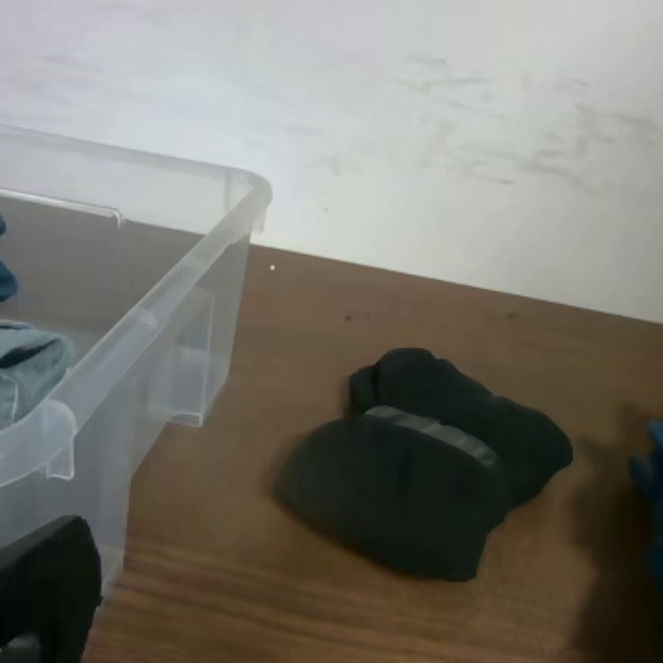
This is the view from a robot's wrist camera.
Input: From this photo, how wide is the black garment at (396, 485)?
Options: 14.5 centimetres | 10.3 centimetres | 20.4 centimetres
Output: 10.3 centimetres
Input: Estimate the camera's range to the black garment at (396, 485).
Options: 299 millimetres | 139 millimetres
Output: 299 millimetres
